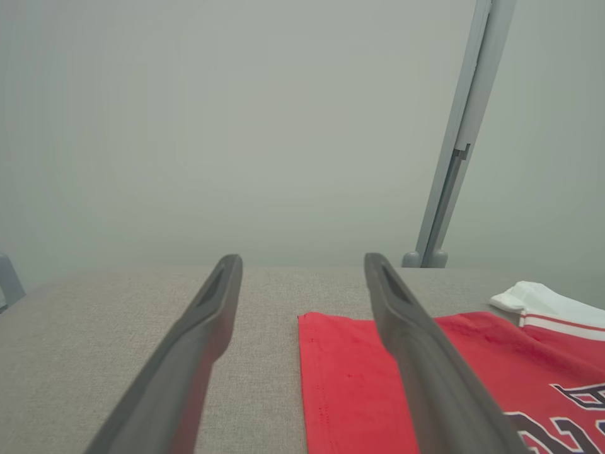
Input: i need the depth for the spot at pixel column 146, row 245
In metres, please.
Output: 0.682 metres
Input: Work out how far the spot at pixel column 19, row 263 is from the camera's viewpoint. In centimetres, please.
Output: 67.5 centimetres
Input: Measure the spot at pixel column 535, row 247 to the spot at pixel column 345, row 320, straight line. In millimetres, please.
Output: 724 millimetres
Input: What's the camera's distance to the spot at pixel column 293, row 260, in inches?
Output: 28.8 inches
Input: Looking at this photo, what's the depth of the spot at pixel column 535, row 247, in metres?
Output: 0.772 metres
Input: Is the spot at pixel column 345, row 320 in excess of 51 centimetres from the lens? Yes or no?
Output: no
